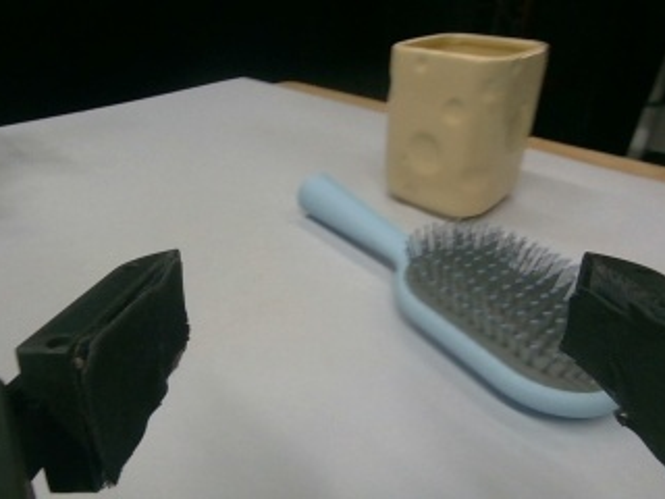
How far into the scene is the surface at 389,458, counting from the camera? 17 cm
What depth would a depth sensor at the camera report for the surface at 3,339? 22 cm
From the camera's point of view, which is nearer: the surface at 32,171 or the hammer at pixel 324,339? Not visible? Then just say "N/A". N/A
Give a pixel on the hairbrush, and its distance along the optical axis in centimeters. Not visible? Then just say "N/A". 483,298, 21 cm
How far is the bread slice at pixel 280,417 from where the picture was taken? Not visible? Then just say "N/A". N/A
